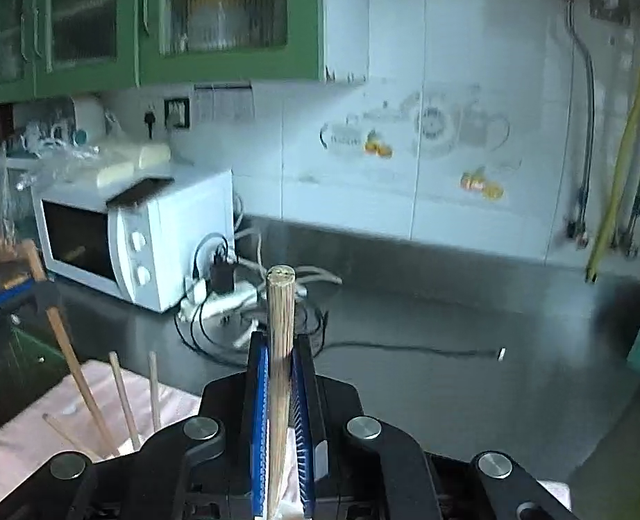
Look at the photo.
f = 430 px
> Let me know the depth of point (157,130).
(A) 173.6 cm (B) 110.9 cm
(B)
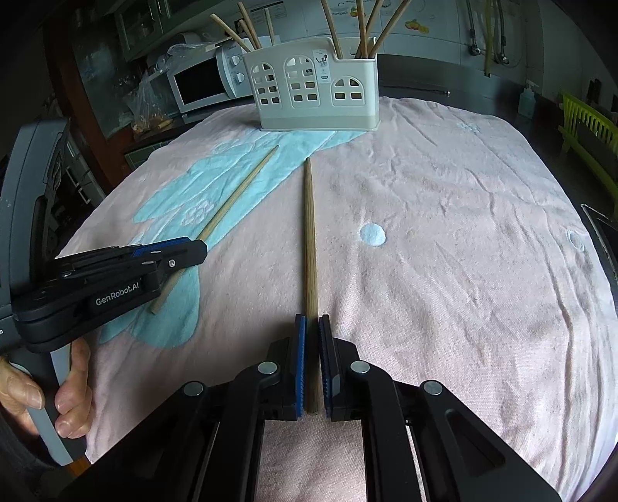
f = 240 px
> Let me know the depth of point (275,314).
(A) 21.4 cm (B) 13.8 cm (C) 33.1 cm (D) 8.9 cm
(B)
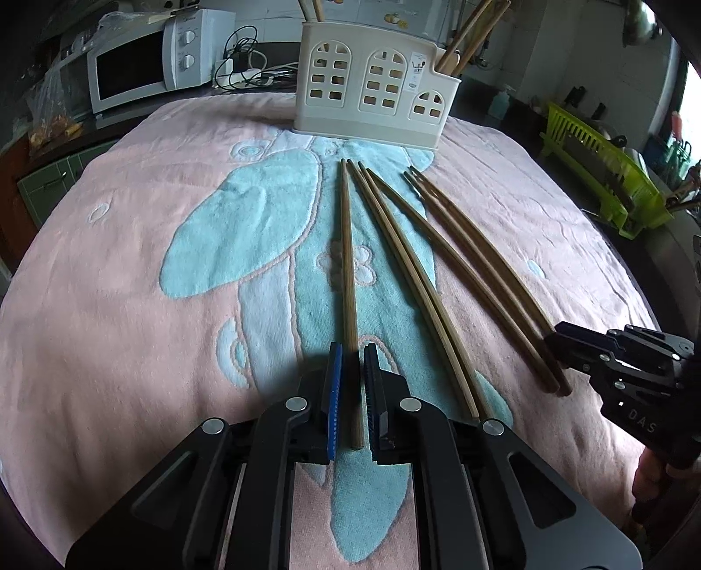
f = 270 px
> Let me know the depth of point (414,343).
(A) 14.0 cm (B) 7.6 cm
(A)
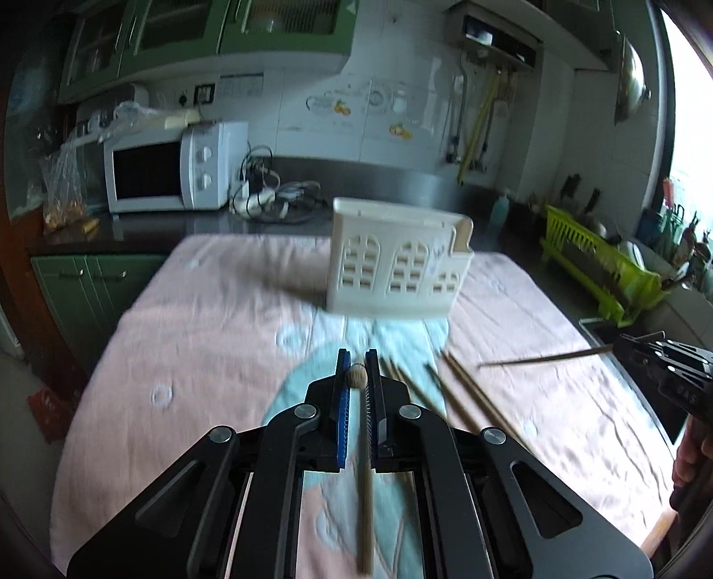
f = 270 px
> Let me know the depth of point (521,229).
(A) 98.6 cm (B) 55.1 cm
(A)
